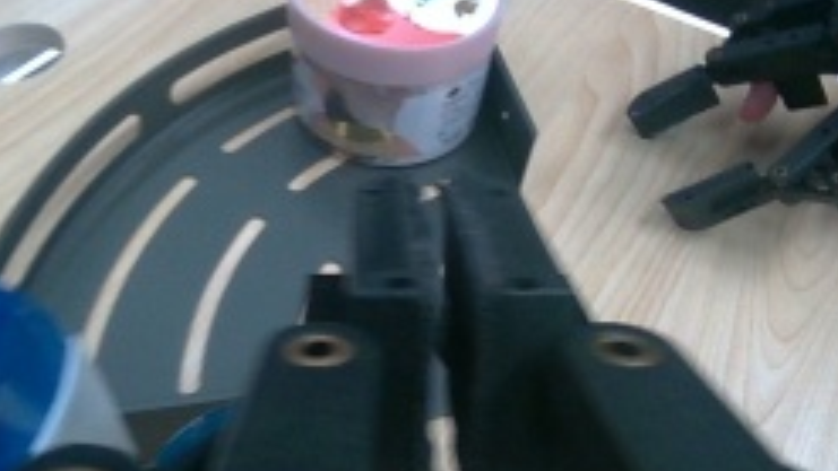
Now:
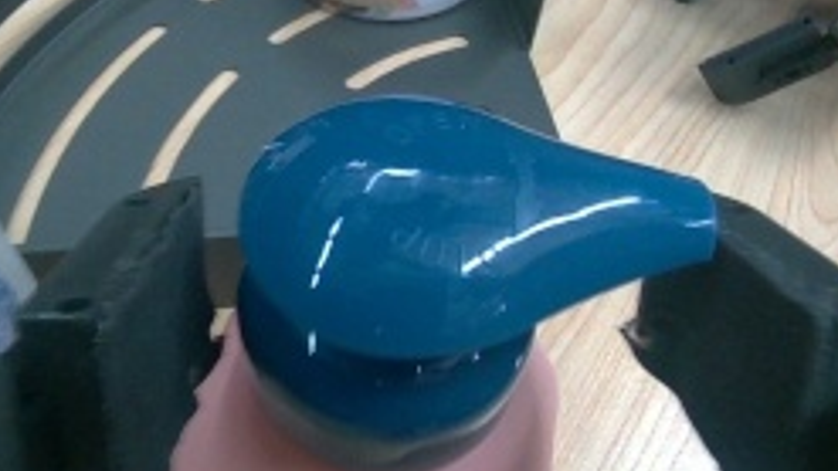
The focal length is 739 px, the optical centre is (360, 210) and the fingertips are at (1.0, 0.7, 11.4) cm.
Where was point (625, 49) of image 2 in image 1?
[602, 184]
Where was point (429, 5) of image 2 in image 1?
[429, 152]
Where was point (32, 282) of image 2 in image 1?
[133, 441]
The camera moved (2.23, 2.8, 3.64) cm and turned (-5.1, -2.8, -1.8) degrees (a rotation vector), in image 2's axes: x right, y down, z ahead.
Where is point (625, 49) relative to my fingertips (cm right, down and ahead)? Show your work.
Match in image 1: (602, 184)
Lens distortion: small
With the camera's turn undone = (602, 184) rotated by (5.1, 2.8, 1.8) degrees = (646, 125)
Disparity in y = 125 - 49 = 76 px
Pixels from centre = 125 - 210 = -85 px
Depth = (focal length * move down - pixels from centre * move ahead) / disparity = (739 * 2.8 - (-85) * 3.64) / 76 = (2069.2 - (-309.4)) / 76 = 2378.6 / 76 = 31.3 cm
Right of the camera = (x - centre x) * depth / focal length = (625 - 360) * 31.3 / 739 = 11.2 cm
Down from the camera = (y - centre y) * depth / focal length = (49 - 210) * 31.3 / 739 = -6.8 cm
From the fingertips = (right, down, depth) - fingertips = (11.2, -6.8, 31.3) - (1.0, 0.7, 11.4) = (10.2, -7.5, 19.9) cm
Between the fingers? no
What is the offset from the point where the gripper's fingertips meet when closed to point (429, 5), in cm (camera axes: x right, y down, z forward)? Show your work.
Match in image 1: (429, 152)
Lens distortion: small
With the camera's turn undone = (429, 152) rotated by (5.1, 2.8, 1.8) degrees = (469, 87)
Disparity in y = 87 - 5 = 82 px
Pixels from centre = 87 - 210 = -123 px
Depth = (focal length * move down - pixels from centre * move ahead) / disparity = (739 * 2.8 - (-123) * 3.64) / 82 = (2069.2 - (-447.72)) / 82 = 2516.92 / 82 = 30.7 cm
Right of the camera = (x - centre x) * depth / focal length = (429 - 360) * 30.7 / 739 = 2.9 cm
Down from the camera = (y - centre y) * depth / focal length = (5 - 210) * 30.7 / 739 = -8.5 cm
From the fingertips = (right, down, depth) - fingertips = (2.9, -8.5, 30.7) - (1.0, 0.7, 11.4) = (1.9, -9.2, 19.3) cm
Between the fingers? no
